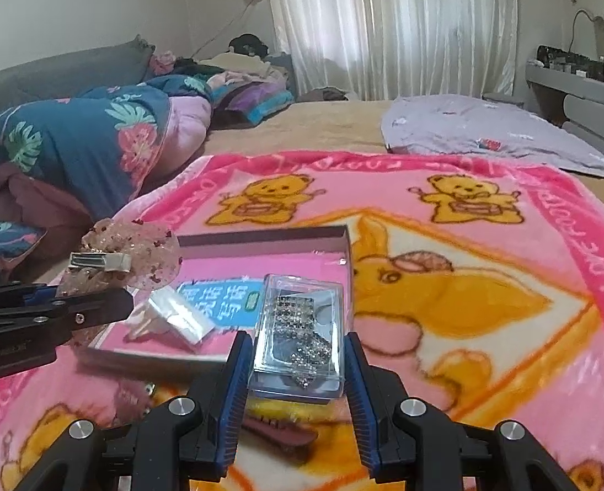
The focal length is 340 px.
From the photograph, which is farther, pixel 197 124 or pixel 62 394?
pixel 197 124

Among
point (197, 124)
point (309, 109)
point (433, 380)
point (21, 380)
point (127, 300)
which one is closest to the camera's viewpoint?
point (127, 300)

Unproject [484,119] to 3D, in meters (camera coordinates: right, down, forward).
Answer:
(0.691, -0.483, 1.087)

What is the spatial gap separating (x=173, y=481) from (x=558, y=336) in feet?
1.21

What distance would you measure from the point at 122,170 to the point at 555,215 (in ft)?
2.68

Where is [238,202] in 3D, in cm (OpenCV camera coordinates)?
(-12.1, -8.3, 63.9)

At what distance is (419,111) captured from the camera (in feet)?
4.04

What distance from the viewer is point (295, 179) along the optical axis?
703mm

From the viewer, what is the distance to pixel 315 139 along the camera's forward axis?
3.348 ft

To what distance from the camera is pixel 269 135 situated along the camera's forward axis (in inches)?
45.07

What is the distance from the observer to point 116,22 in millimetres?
1685

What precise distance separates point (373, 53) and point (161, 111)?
2.20m

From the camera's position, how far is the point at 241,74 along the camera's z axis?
6.597 feet

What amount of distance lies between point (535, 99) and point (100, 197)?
3.14 meters

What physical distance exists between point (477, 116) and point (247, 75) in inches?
61.22

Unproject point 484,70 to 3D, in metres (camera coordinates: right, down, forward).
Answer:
(1.488, -1.441, 2.201)

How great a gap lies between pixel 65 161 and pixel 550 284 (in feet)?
2.56

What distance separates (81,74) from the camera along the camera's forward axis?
1.34 meters

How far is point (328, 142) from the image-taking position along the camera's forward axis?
976mm

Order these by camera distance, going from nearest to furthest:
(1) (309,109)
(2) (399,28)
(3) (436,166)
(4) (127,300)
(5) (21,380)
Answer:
(4) (127,300) < (5) (21,380) < (3) (436,166) < (1) (309,109) < (2) (399,28)

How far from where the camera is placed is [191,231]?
0.56 m

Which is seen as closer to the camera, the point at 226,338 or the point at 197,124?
the point at 226,338

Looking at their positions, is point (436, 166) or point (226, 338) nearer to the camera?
point (226, 338)
